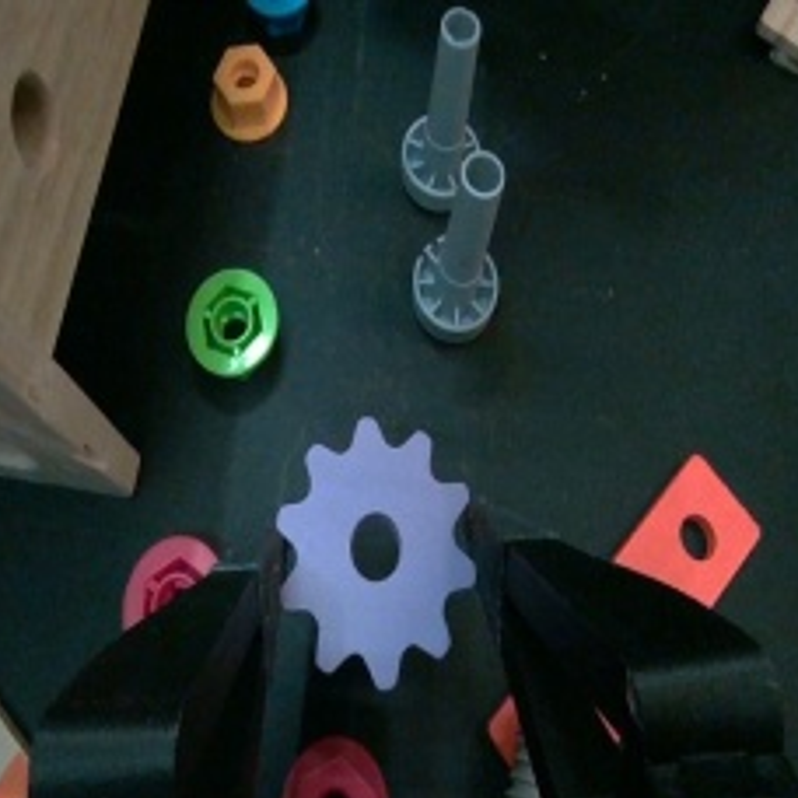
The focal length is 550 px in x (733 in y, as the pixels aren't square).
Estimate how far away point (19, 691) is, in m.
0.183
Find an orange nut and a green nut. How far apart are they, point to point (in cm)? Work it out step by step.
Orange nut: pixel (250, 99), depth ≈ 23.6 cm
Green nut: pixel (232, 320), depth ≈ 21.3 cm
Gap in the image plane ≈ 7.6 cm
Depth gap = 23.6 - 21.3 = 2.3 cm
Straight-line distance = sqrt(gap in the image plane^2 + depth gap^2) = sqrt(7.6^2 + 2.3^2) = 7.9 cm
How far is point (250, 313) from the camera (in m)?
0.208
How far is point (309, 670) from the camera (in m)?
0.183
